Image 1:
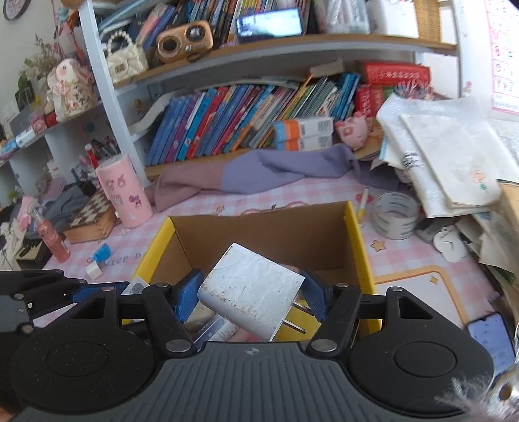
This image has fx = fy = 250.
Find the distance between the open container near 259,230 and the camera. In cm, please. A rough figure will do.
approx. 31 centimeters
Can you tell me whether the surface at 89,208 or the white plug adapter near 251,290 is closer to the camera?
the white plug adapter near 251,290
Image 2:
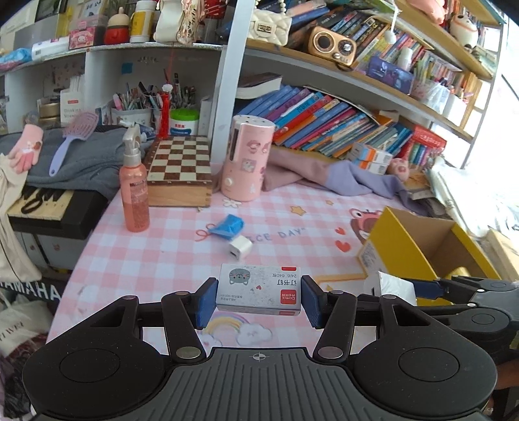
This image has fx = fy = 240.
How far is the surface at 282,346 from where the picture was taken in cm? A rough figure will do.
approx. 27 centimeters
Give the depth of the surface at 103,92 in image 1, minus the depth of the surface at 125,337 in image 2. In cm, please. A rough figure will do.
44 centimeters
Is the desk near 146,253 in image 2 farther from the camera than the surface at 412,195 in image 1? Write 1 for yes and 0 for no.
0
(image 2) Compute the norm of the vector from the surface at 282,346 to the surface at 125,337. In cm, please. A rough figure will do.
approx. 25 centimeters
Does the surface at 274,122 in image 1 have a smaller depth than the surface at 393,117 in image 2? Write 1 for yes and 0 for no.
1
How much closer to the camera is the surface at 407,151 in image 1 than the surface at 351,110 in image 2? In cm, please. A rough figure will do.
27 centimeters
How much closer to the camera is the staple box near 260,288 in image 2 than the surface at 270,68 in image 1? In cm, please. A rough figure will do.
52 centimeters
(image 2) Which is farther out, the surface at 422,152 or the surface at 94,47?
the surface at 422,152
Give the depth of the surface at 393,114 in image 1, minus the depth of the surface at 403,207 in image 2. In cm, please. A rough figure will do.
-24 centimeters
